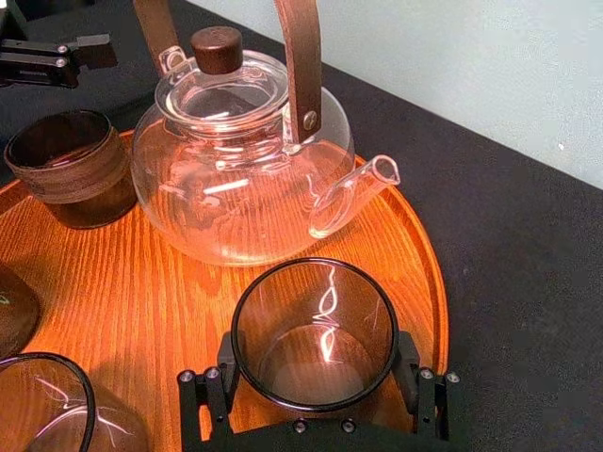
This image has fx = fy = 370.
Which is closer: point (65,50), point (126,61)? Point (65,50).
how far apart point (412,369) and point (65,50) 260 millimeters.
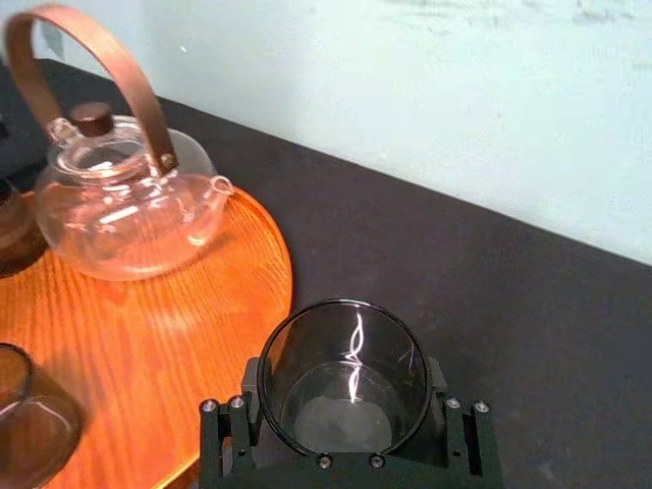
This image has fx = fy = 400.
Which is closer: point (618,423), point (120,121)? Point (618,423).
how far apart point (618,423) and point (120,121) 398 millimeters.
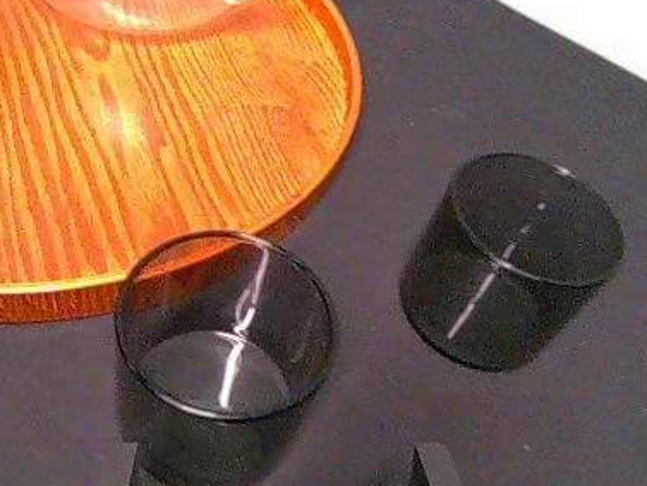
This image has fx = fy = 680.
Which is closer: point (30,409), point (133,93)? Point (30,409).
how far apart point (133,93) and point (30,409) 173 millimeters.
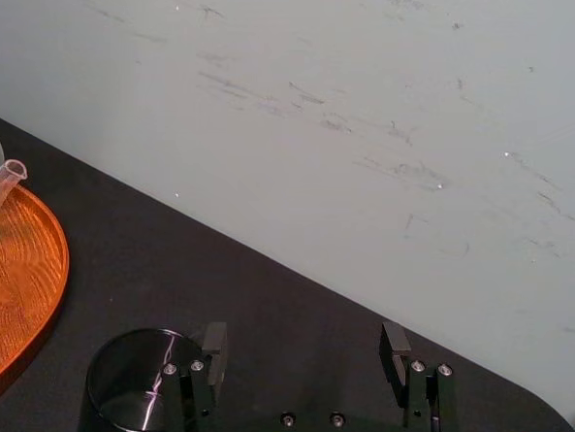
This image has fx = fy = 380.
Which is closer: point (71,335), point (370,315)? Point (71,335).
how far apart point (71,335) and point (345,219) 265 millimeters.
